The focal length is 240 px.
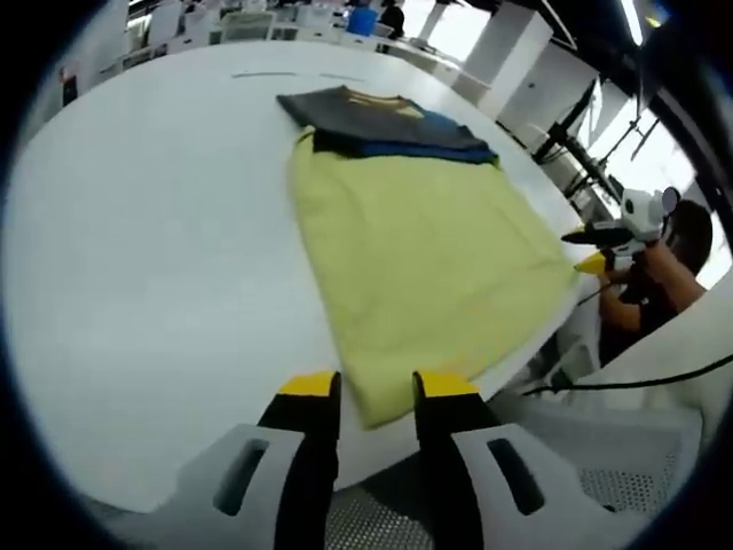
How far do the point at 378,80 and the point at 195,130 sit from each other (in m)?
0.43

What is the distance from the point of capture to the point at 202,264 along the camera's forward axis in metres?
0.13

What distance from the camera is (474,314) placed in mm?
178

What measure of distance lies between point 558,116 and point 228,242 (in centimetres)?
509.0

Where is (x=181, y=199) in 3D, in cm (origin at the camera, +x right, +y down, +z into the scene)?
(-15.4, -5.5, 14.1)

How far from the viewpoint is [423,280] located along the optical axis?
176mm

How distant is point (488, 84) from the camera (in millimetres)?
2825

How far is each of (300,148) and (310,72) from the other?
33.7cm

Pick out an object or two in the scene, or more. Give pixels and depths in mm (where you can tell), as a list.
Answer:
- pale yellow-green cloth garment (430, 259): 189 mm
- folded dark grey-and-blue garment (385, 125): 281 mm
- round white counter (148, 253)

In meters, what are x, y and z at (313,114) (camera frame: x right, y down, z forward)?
(-0.075, -0.184, 0.239)

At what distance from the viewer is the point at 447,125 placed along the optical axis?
370mm

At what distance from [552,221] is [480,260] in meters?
0.26

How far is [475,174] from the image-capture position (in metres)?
0.30

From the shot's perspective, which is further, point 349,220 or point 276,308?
point 349,220

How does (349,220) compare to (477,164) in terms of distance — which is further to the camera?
(477,164)

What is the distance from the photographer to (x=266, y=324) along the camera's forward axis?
125 mm

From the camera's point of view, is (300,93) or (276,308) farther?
(300,93)

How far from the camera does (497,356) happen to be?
0.17 meters
